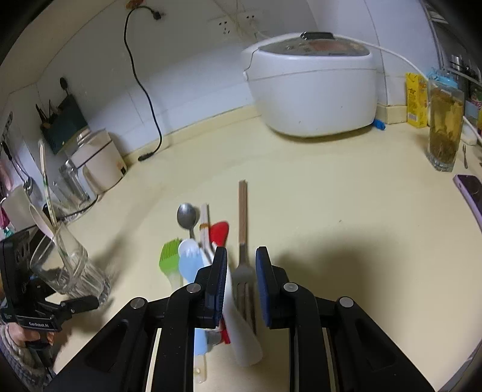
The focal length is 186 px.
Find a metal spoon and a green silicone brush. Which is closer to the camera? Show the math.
Metal spoon: pixel (186, 216), depth ≈ 24.2 cm
Green silicone brush: pixel (169, 256), depth ≈ 19.2 cm
Depths: 19.2 < 24.2
Closer to the camera: green silicone brush
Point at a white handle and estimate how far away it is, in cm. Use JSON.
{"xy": [241, 331], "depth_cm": 11.4}
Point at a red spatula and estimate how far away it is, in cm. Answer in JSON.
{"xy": [219, 230], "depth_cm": 21.3}
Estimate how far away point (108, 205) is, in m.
0.427
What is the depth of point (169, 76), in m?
0.458
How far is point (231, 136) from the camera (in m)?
0.472
